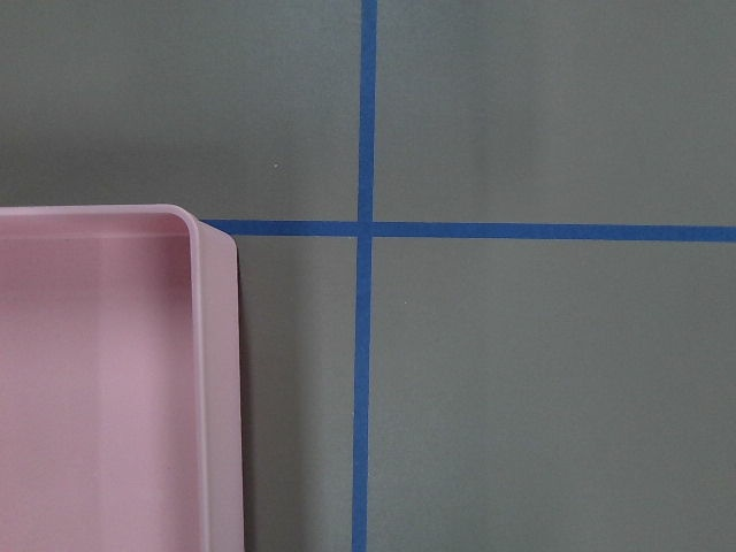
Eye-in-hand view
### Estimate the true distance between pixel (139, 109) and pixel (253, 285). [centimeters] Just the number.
14.1

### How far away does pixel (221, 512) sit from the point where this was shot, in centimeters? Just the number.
29.3

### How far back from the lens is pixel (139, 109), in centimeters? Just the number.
35.7

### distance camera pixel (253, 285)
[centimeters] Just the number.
36.1

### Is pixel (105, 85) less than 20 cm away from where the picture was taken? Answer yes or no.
No.

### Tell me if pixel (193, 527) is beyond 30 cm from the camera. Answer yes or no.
Yes.

